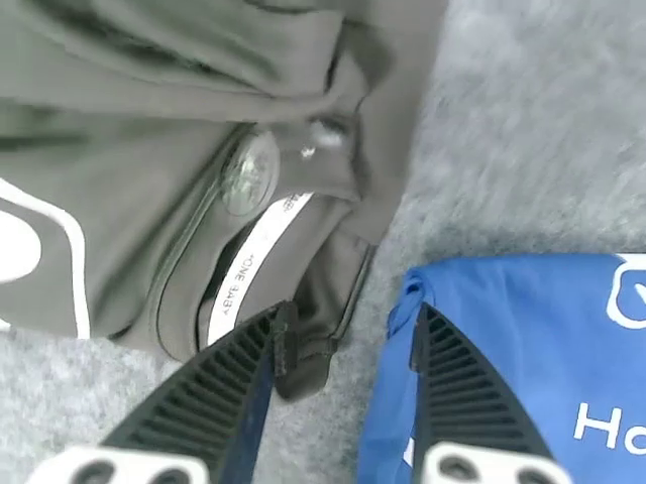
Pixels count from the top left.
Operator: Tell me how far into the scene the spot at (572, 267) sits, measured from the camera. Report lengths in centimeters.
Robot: I'd estimate 18.8 centimeters.
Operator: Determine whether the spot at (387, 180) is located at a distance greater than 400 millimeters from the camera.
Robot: nope
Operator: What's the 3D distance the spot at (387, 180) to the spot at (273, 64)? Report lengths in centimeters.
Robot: Just about 6.5 centimeters.
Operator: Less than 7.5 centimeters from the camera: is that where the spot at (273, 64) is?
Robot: nope
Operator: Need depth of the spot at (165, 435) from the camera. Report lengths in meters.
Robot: I'd say 0.081 meters.
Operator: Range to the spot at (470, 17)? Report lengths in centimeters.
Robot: Somewhere near 17.1 centimeters.
